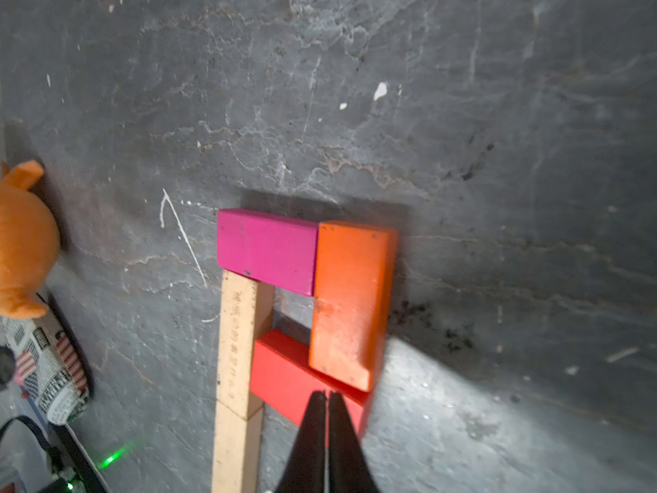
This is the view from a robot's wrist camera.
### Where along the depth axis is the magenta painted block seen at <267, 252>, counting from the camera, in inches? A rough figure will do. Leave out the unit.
5

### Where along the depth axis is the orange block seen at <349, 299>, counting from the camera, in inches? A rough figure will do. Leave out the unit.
4

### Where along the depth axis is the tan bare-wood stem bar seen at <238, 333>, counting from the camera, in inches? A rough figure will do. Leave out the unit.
6

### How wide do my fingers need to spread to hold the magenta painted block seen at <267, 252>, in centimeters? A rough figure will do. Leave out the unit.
3

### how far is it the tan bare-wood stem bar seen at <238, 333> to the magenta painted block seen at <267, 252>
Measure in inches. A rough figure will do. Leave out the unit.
2

